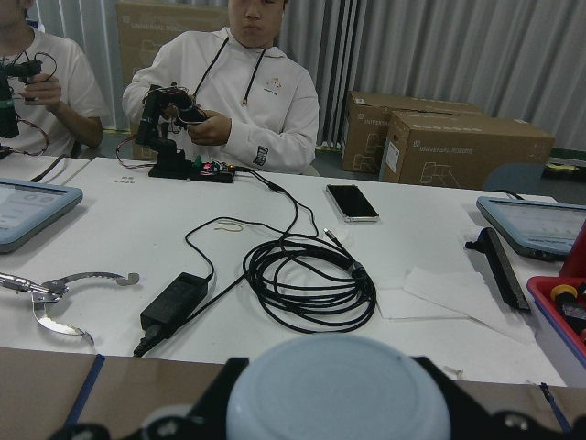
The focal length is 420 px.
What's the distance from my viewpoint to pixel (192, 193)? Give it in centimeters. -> 94.2 cm
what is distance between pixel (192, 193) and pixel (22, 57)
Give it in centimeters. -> 78.6 cm
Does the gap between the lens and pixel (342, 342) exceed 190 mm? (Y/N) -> N
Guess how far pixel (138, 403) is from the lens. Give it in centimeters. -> 40.4 cm
